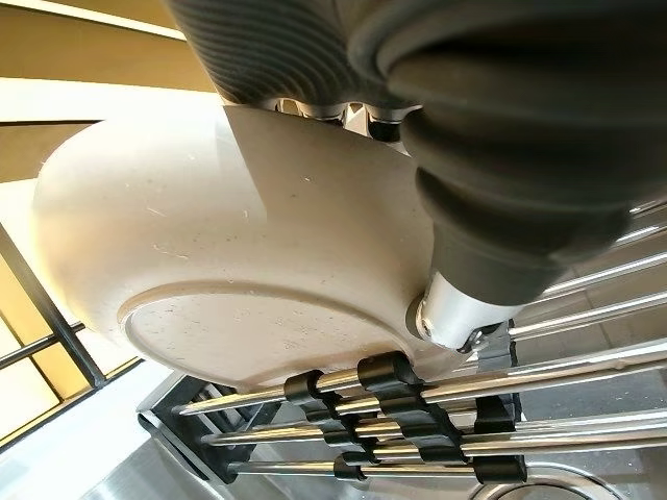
The range from the camera to the surface at (x=144, y=344) is 15.9 centimeters.
Checking the surface at (x=489, y=61) against the surface at (x=439, y=220), the farther from the camera turns out to be the surface at (x=439, y=220).
From the camera's viewpoint, the farther of the surface at (x=408, y=107) and the surface at (x=534, y=85) is the surface at (x=408, y=107).
From the camera, the surface at (x=355, y=327) is more distant than the surface at (x=243, y=178) by 2.7 centimeters.
The direct distance between the surface at (x=144, y=344) and the surface at (x=243, y=178) works out to 11.1 centimeters.
